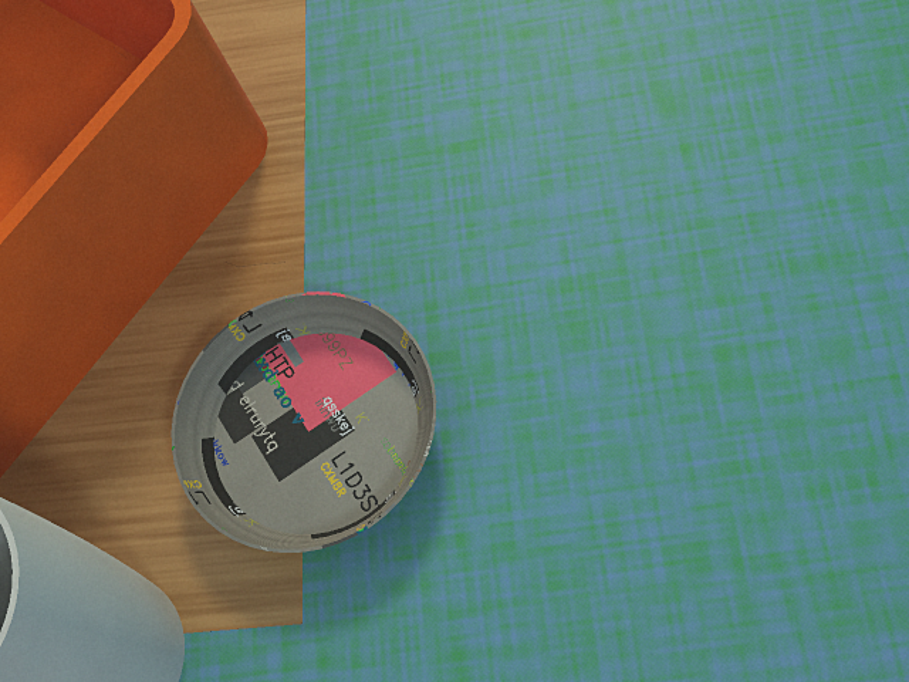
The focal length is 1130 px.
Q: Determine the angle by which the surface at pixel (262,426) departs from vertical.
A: Roughly 90 deg
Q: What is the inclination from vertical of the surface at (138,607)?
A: Roughly 3 deg
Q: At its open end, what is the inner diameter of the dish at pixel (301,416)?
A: Roughly 0.085 m
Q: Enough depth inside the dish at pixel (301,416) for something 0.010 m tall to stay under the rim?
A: Yes
